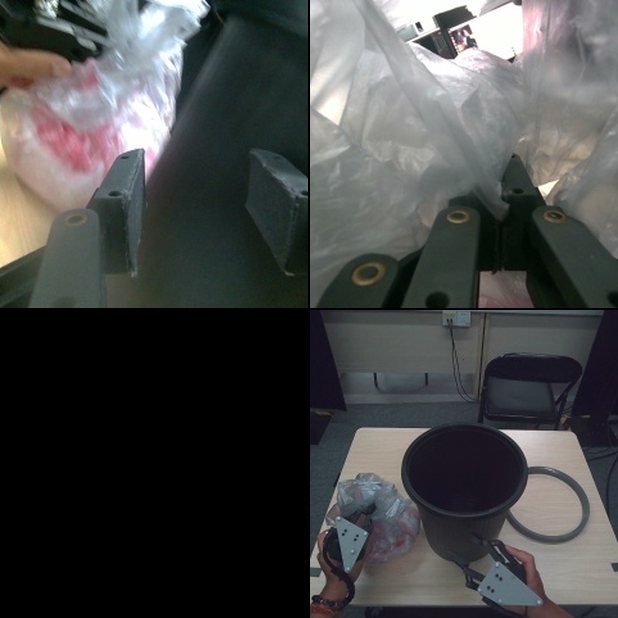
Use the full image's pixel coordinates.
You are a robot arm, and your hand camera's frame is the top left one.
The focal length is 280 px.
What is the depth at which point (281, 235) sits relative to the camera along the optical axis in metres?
0.075

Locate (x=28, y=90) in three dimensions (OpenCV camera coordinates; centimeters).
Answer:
(-11.0, -5.6, 25.5)

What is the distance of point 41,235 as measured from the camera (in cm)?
29.6

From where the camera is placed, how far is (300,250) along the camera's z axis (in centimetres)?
7.1

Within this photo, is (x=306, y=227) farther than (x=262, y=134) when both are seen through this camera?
No

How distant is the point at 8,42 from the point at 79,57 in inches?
1.96

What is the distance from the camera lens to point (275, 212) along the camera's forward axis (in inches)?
3.12

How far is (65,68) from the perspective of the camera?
0.232 metres

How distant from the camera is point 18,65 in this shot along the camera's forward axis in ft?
0.743

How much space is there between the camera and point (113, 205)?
0.070 m

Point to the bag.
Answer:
(70, 129)

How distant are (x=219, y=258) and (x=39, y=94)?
0.666 ft

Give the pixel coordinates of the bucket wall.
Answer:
(299, 102)

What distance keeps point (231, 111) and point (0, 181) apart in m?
0.286

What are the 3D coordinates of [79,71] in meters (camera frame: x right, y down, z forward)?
(-0.063, -0.071, 0.242)

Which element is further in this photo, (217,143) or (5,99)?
(5,99)

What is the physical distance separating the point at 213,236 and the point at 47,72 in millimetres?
181

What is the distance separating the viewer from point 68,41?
0.219m

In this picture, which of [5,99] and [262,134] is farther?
[5,99]
